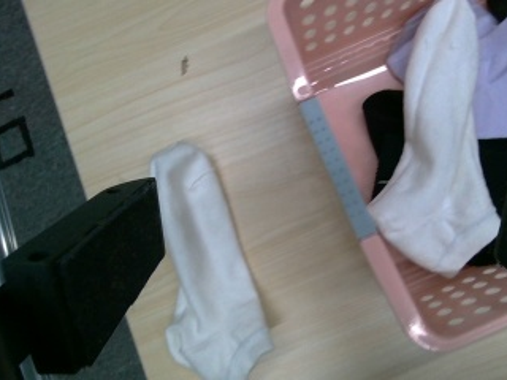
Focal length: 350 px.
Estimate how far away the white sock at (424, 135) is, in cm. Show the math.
True size ~ 15.3 cm
Edges: (413, 43), (441, 273)
Size in the image = sqrt((441 - 413)**2 + (273 - 43)**2) = 232 px
Distance from the camera = focal length * true size / size in the image = 350 * 15.3 / 232 = 23.1 cm
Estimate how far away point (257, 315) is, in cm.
25.3
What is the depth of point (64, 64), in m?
0.29
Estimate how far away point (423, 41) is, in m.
0.23
